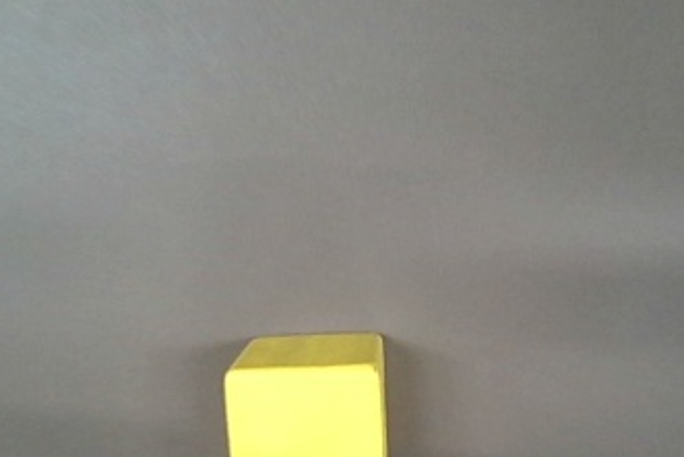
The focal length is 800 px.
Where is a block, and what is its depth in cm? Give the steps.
Pixel: (306, 422)
Edges: (226, 427), (387, 421)
Span in the image = sqrt((387 - 226)^2 + (427 - 421)^2) = 161 px
Actual span: about 5.2 cm
Distance from the camera = focal length * actual span / span in the image = 800 * 5.2 / 161 = 25.8 cm
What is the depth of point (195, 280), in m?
0.30
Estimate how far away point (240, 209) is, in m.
0.29
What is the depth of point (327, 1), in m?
0.27
